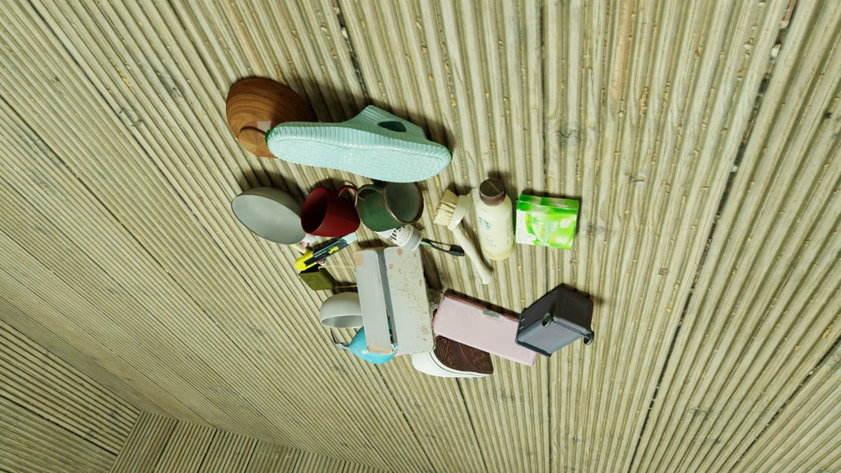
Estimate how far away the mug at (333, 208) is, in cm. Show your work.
Edges: (300, 219), (360, 219)
Real span: about 10.6 cm
Span in the image = 360 - 300 = 60 px
Focal length: about 600 px
Depth = focal length * real span / span in the image = 600 * 10.6 / 60 = 106.0 cm
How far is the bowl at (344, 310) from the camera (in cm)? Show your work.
Edges: (319, 312), (361, 312)
Real span: about 9.7 cm
Span in the image = 361 - 319 = 42 px
Depth = focal length * real span / span in the image = 600 * 9.7 / 42 = 138.6 cm
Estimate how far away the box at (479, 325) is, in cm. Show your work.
Edges: (433, 317), (537, 353)
Real span: about 24.0 cm
Span in the image = sqrt((537 - 433)^2 + (353 - 317)^2) = 110 px
Depth = focal length * real span / span in the image = 600 * 24.0 / 110 = 130.9 cm
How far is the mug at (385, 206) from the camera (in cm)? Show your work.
Edges: (356, 206), (423, 206)
Real span: about 11.1 cm
Span in the image = 423 - 356 = 67 px
Depth = focal length * real span / span in the image = 600 * 11.1 / 67 = 99.4 cm
